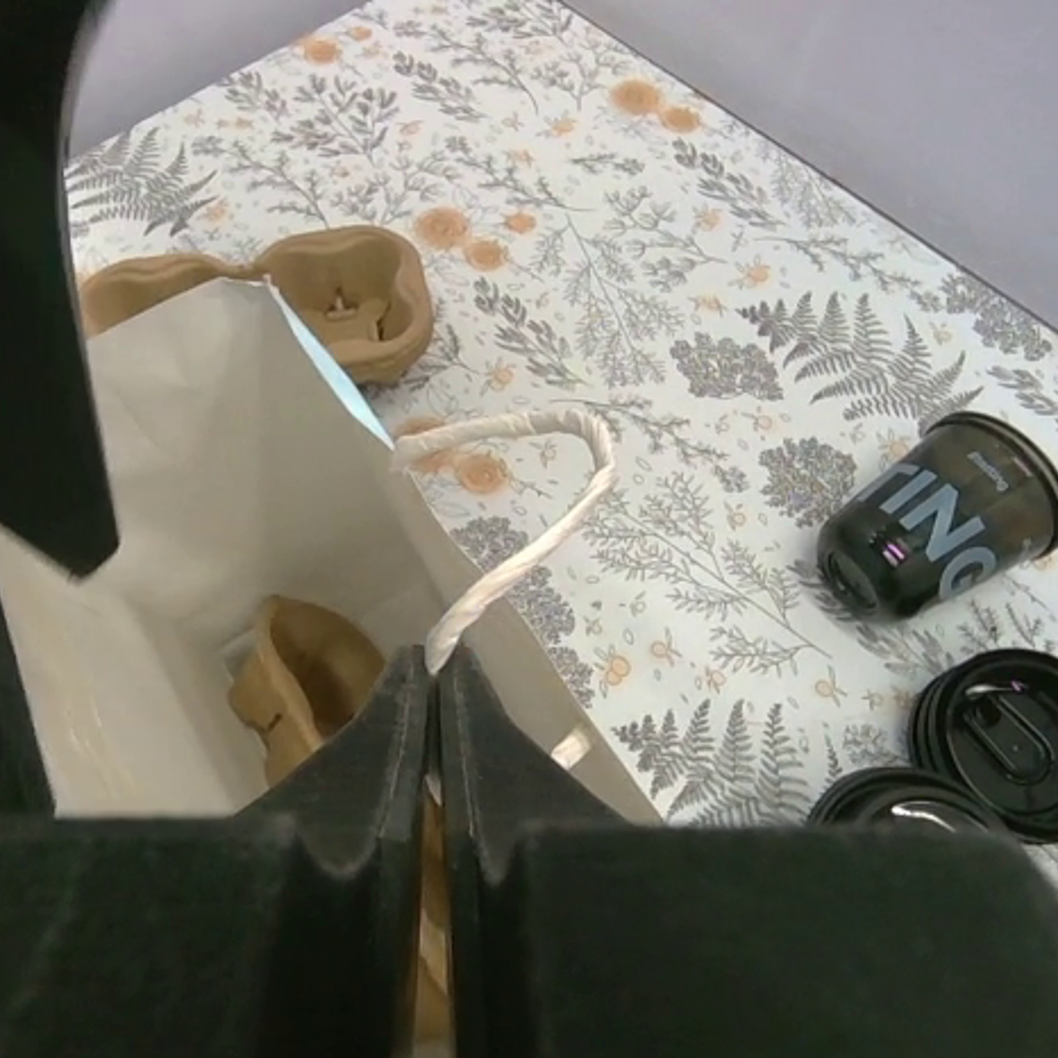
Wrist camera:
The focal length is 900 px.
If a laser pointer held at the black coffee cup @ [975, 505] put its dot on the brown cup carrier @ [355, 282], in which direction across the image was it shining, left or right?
left
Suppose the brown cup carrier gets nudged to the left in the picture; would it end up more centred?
no
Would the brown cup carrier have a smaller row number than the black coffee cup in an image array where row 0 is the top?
yes
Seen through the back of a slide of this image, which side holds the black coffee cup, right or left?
left
